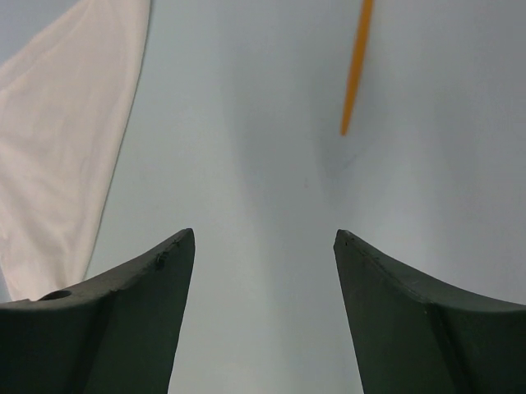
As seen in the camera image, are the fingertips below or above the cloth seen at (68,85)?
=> Below.
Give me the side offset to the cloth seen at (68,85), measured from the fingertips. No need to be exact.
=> 24 cm left.
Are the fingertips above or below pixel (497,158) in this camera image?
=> Below.
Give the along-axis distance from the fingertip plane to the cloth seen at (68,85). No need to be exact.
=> 27 cm.
